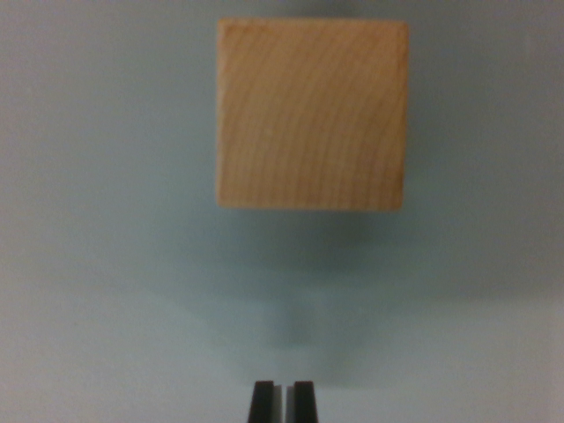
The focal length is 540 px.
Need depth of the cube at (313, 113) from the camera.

12.4 cm

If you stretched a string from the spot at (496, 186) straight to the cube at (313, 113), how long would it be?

7.8 cm

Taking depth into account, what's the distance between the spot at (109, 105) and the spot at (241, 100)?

6.0 cm

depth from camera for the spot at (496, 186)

17.1 cm

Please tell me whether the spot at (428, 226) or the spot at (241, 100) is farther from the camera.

The spot at (428, 226)

